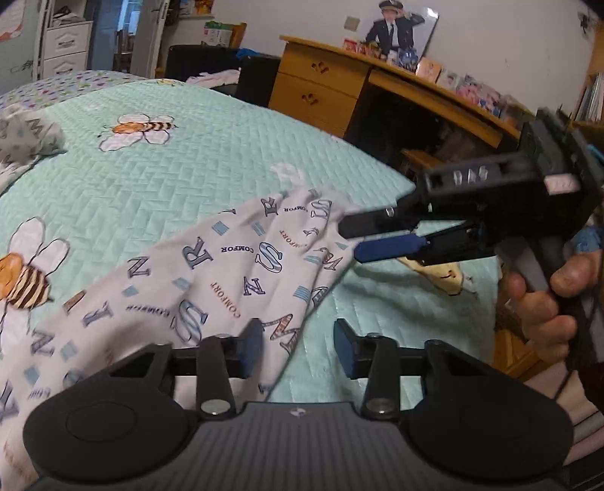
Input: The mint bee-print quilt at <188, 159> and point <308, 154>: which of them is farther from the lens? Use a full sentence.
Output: Of the mint bee-print quilt at <188, 159> and point <308, 154>, the one sitting further away is point <308, 154>.
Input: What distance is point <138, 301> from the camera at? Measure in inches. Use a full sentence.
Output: From where the picture was taken, point <138, 301> is about 6.3 in away.
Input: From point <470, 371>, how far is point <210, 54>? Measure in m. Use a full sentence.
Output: The vector from point <470, 371> to point <210, 54> has a length of 1.917 m.
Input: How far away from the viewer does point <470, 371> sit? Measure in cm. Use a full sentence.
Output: In camera coordinates, point <470, 371> has a depth of 7.1 cm.
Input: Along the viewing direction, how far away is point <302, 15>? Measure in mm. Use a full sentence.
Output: Measured from the camera, point <302, 15> is 1337 mm away.
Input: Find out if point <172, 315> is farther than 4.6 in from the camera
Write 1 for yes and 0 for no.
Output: 1
